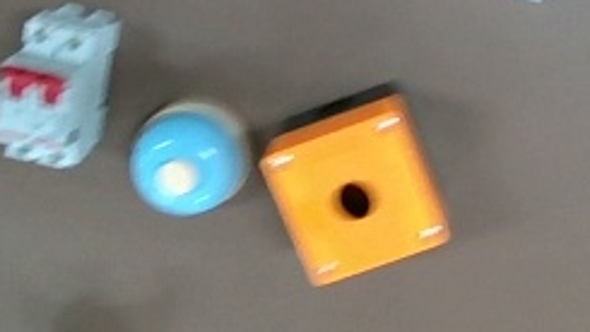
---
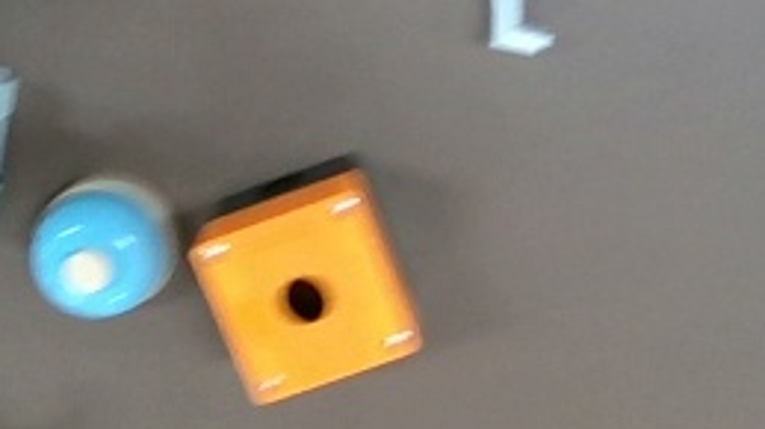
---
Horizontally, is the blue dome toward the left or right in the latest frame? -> left
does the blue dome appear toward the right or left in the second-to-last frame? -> left
